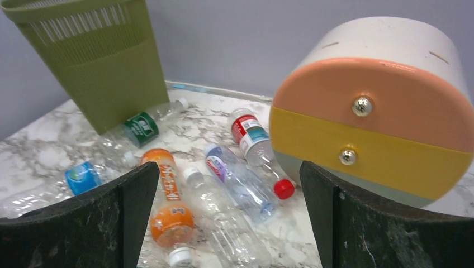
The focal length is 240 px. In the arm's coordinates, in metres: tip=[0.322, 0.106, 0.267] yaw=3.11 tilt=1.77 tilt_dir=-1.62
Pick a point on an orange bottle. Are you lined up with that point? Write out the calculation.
Orange bottle: at (171, 223)
Spot straight below the gripper: below the picture
Gap right in the picture ≈ -0.106 m
Gap up in the picture ≈ 0.084 m
Picture right, in the arm's axes = (cos(yaw), sin(yaw)) = (cos(3.11), sin(3.11)) = (-1.000, 0.032)
Picture up, in the arm's axes = (-sin(yaw), cos(yaw)) = (-0.032, -1.000)
Move = gap right × picture right + gap up × picture up = -0.106 × (-1.000, 0.032) + 0.084 × (-0.032, -1.000) = (0.103, -0.087) m
Goal = tip + move = (0.322, 0.106) + (0.103, -0.087) = (0.425, 0.019) m
Distance to move = √(0.103² + (-0.087)²) = 0.135 m
Lined up (within 0.02 m)? 0.135 ≥ 0.02, so no
